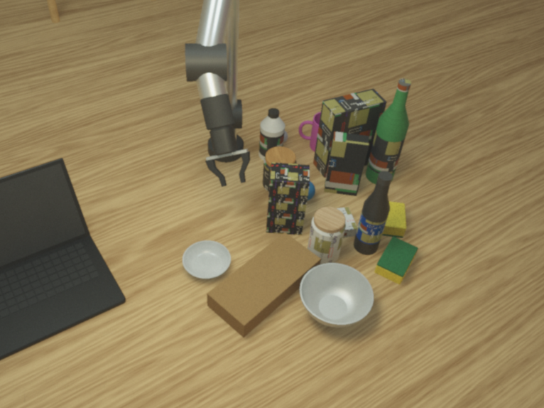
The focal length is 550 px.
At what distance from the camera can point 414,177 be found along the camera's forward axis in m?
1.52

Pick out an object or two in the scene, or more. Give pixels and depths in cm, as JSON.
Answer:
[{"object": "box", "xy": [287, 197], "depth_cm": 125.9}, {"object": "bottle", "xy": [390, 135], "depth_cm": 137.1}]

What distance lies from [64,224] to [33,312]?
0.21 metres

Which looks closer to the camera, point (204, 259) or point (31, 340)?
point (31, 340)

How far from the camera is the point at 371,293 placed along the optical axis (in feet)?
3.85

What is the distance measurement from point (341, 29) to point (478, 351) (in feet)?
4.39

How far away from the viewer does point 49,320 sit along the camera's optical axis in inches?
44.58

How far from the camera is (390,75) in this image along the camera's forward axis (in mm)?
1873

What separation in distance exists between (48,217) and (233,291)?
447mm

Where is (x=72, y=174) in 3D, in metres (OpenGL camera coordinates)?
(-0.520, 0.077, -1.448)

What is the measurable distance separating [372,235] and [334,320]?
21.8cm

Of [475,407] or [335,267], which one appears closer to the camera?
[475,407]

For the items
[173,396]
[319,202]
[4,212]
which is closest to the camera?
[173,396]

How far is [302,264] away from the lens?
1228 mm

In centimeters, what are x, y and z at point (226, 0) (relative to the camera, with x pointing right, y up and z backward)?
(-9.3, 41.3, -112.7)

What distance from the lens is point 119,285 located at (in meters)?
1.22

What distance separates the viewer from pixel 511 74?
6.313ft

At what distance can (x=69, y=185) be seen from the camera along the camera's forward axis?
123.8cm
